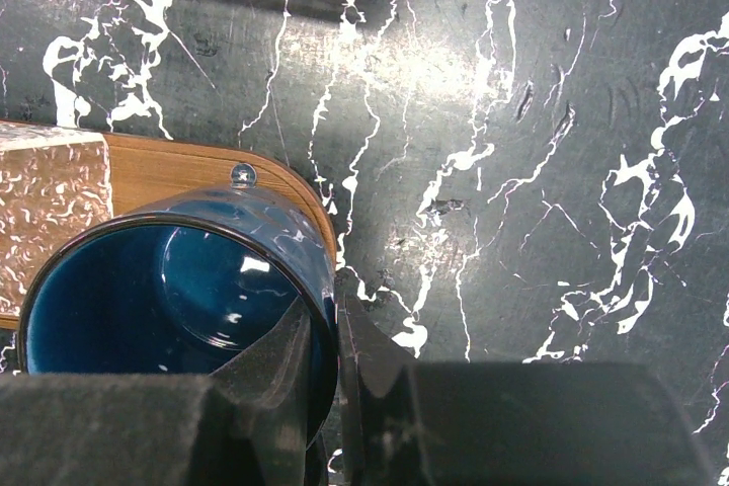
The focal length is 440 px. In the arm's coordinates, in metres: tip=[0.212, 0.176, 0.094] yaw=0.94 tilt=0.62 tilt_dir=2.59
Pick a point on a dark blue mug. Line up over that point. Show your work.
Dark blue mug: pixel (173, 284)
Where the gripper would land: (320, 249)
Offset right in the picture ~ -0.058 m
Offset up in the picture ~ -0.005 m
Picture right, in the arm's axes = (cos(yaw), sin(yaw)) = (cos(0.94), sin(0.94)) = (0.590, 0.808)
Picture up, in the arm's axes = (-sin(yaw), cos(yaw)) = (-0.808, 0.590)
Move = offset right * picture right + offset up * picture up = -0.058 * (0.590, 0.808) + (-0.005) * (-0.808, 0.590) = (-0.030, -0.050) m
Target = tip + move = (0.212, 0.176) + (-0.030, -0.050) = (0.182, 0.126) m
Distance to move = sqrt((-0.030)**2 + (-0.050)**2) = 0.058 m
Lined up to begin with (within 0.02 m)? 0.058 >= 0.02, so no
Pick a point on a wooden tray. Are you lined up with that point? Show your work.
Wooden tray: pixel (161, 167)
Where the gripper would land: (320, 249)
Offset right in the picture ~ -0.068 m
Offset up in the picture ~ 0.041 m
Picture right, in the arm's axes = (cos(yaw), sin(yaw)) = (cos(0.94), sin(0.94)) = (0.590, 0.808)
Picture up, in the arm's axes = (-sin(yaw), cos(yaw)) = (-0.808, 0.590)
Move = offset right * picture right + offset up * picture up = -0.068 * (0.590, 0.808) + 0.041 * (-0.808, 0.590) = (-0.073, -0.031) m
Target = tip + move = (0.212, 0.176) + (-0.073, -0.031) = (0.139, 0.145) m
Distance to move = sqrt((-0.073)**2 + (-0.031)**2) = 0.079 m
Lined up (within 0.02 m)? 0.079 >= 0.02, so no
